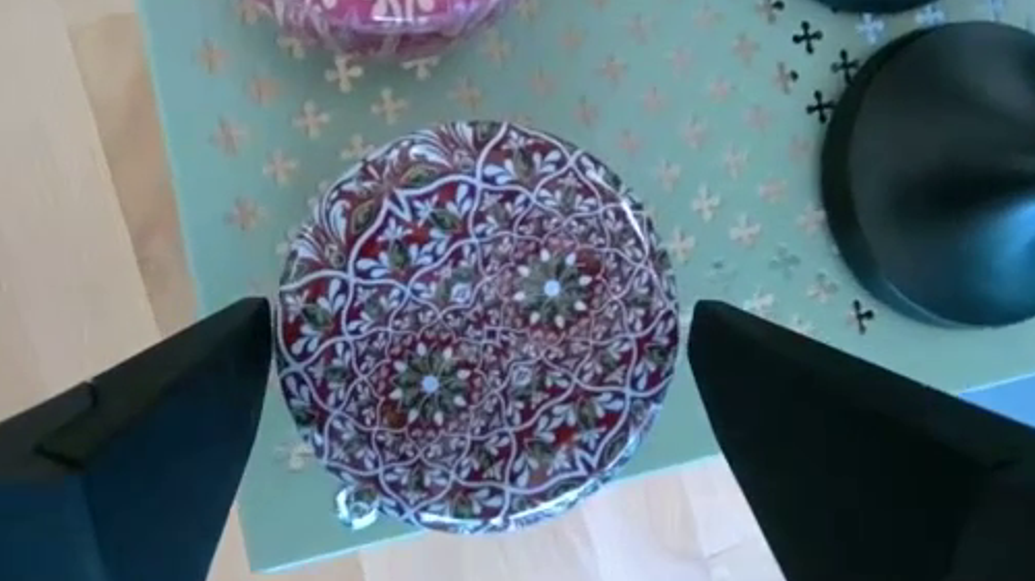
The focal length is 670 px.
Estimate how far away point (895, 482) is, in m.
0.07
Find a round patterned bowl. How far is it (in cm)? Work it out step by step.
Pixel: (477, 311)
Endpoints: (477, 123), (477, 532)
Apparent size = 532 - 123 = 409 px
Physical size ≈ 6.0 cm
Distance = focal length × physical size / apparent size = 670 × 6.0 / 409 = 9.8 cm
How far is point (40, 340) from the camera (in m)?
0.25
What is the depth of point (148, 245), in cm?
25.8
